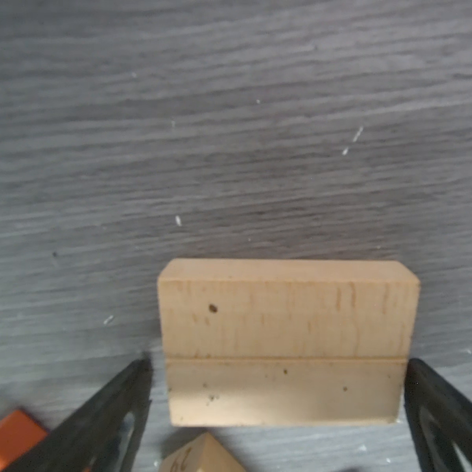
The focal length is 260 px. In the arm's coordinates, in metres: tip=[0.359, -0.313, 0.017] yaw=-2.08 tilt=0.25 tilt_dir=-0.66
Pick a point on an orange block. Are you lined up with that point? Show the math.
Orange block: pixel (16, 433)
Where the gripper would land: (269, 378)
Error right in the picture ≈ -0.089 m
Error up in the picture ≈ -0.017 m
Picture right, in the arm's axes = (cos(yaw), sin(yaw)) = (cos(-2.08), sin(-2.08)) = (-0.487, -0.873)
Picture up, in the arm's axes = (-sin(yaw), cos(yaw)) = (0.873, -0.487)
Move = error right × picture right + error up × picture up = -0.089 × (-0.487, -0.873) + (-0.017) × (0.873, -0.487) = (0.029, 0.086) m
Target = tip + move = (0.359, -0.313) + (0.029, 0.086) = (0.388, -0.227) m
Distance to move = √(0.029² + 0.086²) = 0.091 m
Lined up (within 0.02 m)? 0.091 ≥ 0.02, so no
